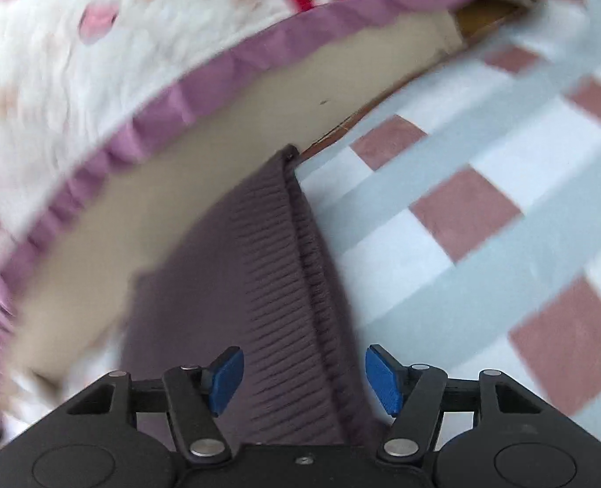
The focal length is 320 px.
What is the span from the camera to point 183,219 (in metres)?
0.41

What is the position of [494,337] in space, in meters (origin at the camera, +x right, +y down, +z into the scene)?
(0.119, 0.054, 0.168)

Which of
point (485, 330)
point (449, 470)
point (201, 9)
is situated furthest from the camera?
point (201, 9)

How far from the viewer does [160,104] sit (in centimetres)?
28.2

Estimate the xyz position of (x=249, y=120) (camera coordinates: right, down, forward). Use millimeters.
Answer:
(-58, -143, 353)

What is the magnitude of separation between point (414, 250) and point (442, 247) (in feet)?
0.07

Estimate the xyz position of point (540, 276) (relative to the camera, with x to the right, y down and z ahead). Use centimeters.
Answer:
(15.3, 1.6, 16.6)

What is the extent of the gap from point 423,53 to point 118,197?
0.42m

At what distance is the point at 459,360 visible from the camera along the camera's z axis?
176mm

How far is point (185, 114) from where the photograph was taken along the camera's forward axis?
0.966ft

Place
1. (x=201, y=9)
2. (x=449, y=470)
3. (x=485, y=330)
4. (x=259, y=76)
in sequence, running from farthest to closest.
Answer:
(x=259, y=76) > (x=201, y=9) > (x=485, y=330) > (x=449, y=470)

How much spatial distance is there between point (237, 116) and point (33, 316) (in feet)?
1.59

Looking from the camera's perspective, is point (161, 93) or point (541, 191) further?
point (161, 93)

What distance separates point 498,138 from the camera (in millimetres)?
239

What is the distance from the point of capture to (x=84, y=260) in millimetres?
398

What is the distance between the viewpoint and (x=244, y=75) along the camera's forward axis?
29.5cm

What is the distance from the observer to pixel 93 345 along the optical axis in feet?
1.68

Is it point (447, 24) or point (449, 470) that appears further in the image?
point (447, 24)

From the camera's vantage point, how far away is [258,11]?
0.26 meters

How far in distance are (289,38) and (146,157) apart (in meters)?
0.19

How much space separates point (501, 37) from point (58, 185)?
0.59 m

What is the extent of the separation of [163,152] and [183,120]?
0.212 feet
